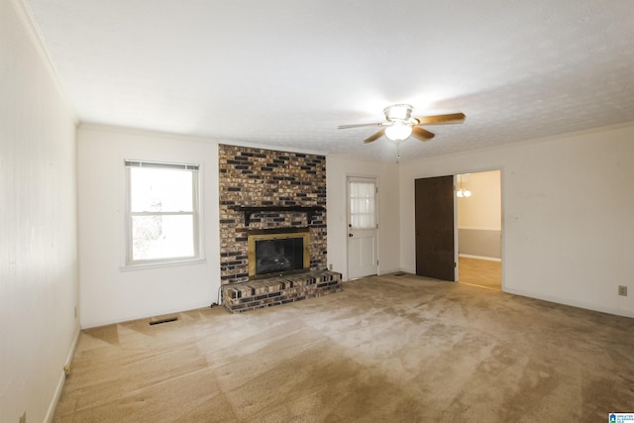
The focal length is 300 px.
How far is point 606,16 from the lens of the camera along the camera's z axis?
1657 millimetres

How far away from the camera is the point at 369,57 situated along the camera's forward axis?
2.11 meters

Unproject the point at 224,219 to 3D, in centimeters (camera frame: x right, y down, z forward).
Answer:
(-139, 12, 448)

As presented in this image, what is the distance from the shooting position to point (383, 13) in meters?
1.63

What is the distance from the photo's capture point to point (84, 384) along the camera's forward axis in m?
2.42

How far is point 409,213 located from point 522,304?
2.76 meters

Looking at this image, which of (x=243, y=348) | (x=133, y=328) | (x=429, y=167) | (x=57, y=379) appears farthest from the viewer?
(x=429, y=167)

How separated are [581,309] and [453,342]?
2.43 meters

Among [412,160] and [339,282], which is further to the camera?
[412,160]

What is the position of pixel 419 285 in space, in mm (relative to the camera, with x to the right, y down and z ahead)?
(1871, 1356, 5438)

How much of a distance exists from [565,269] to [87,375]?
588 cm

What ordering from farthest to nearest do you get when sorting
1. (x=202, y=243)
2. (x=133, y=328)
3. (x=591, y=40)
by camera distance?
(x=202, y=243) → (x=133, y=328) → (x=591, y=40)

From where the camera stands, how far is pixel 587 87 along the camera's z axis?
2.63 meters

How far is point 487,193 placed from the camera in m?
8.18

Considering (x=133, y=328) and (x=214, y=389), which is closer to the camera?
(x=214, y=389)

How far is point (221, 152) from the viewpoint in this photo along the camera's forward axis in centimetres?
447

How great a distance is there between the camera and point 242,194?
15.2ft

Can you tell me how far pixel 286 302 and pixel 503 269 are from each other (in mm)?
3650

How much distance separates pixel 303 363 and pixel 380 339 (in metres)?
0.94

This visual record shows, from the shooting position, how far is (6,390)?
4.37ft

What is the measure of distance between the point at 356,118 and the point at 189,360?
3065 mm

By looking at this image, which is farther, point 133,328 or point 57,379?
point 133,328

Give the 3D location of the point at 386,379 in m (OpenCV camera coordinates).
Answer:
(0.57, 1.37, 2.43)
